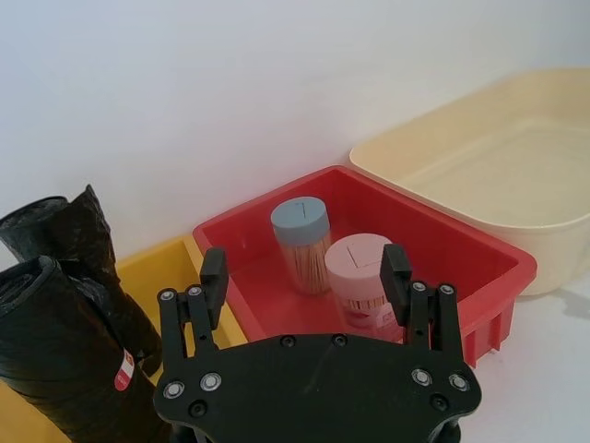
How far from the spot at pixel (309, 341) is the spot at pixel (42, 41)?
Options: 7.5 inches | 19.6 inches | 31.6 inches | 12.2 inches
12.2 inches

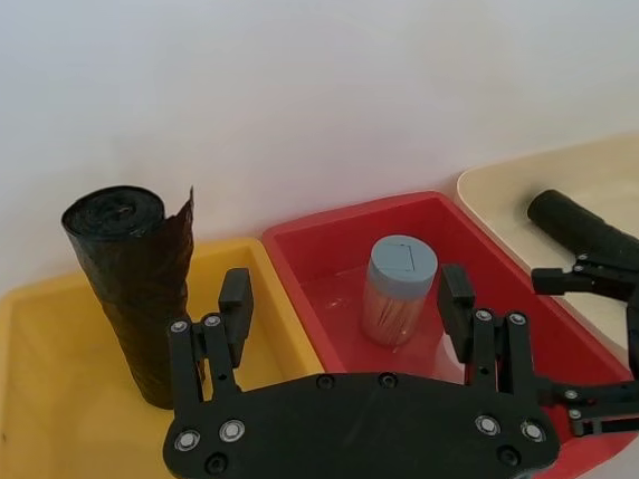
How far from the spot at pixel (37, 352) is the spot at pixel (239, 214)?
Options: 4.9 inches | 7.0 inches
7.0 inches

